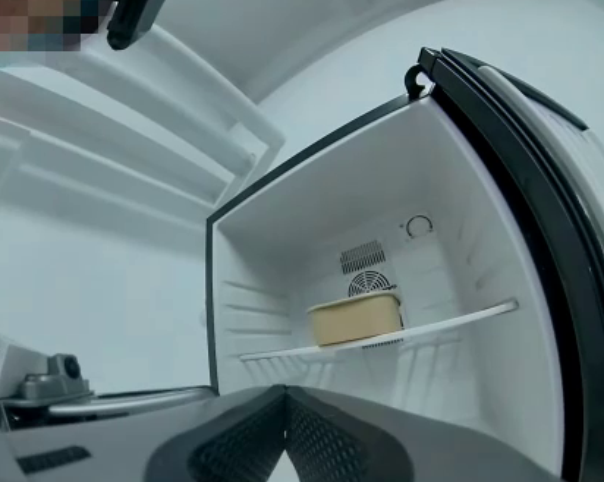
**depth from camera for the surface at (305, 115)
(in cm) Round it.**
The depth is 100 cm.

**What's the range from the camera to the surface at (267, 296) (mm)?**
Around 424 mm.

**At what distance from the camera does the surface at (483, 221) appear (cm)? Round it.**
Maybe 20 cm.

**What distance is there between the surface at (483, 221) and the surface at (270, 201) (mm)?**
That's roughly 289 mm.

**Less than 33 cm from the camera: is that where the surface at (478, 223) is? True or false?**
True

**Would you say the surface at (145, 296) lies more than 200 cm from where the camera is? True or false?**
False

